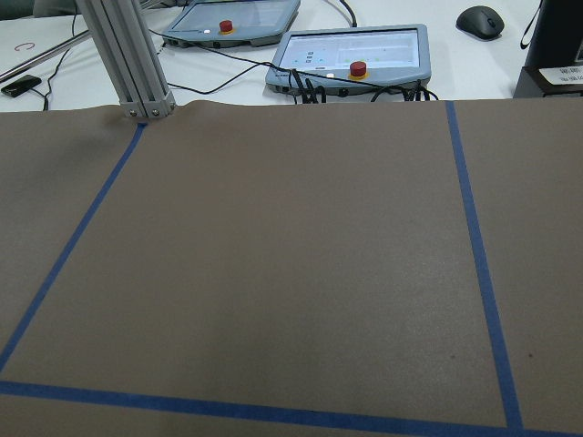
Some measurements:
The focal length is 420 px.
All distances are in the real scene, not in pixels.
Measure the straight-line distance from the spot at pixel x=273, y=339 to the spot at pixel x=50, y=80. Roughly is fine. Close to 903 mm.
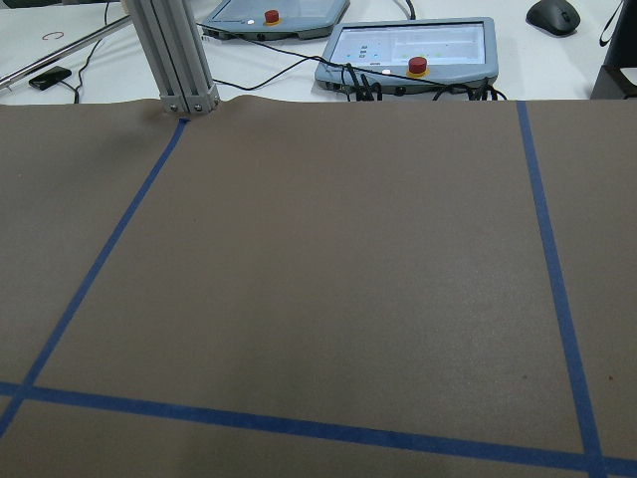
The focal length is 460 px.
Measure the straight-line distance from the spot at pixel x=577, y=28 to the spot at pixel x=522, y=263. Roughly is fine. Close to 695 mm.
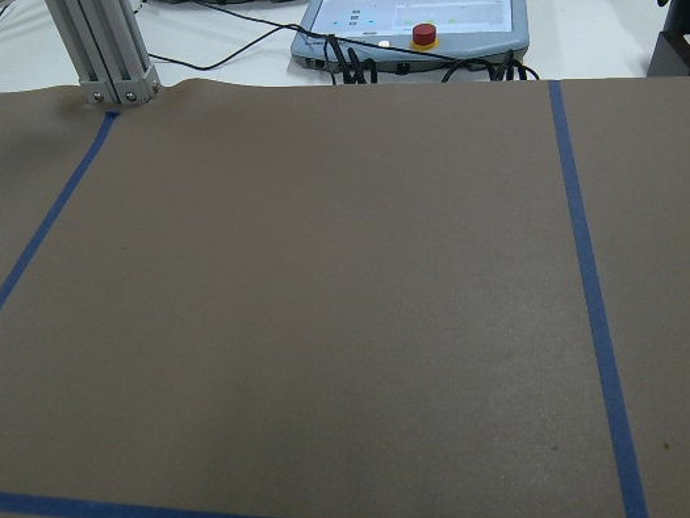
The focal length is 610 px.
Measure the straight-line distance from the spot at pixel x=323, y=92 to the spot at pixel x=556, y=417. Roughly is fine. Close to 358 mm.
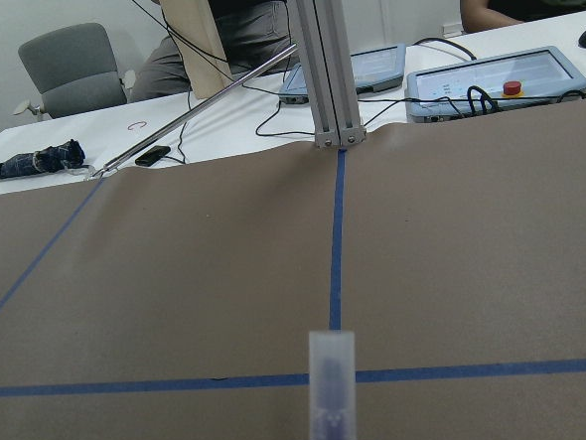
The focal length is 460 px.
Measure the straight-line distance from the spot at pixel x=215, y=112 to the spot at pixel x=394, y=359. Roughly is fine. Close to 949 mm.
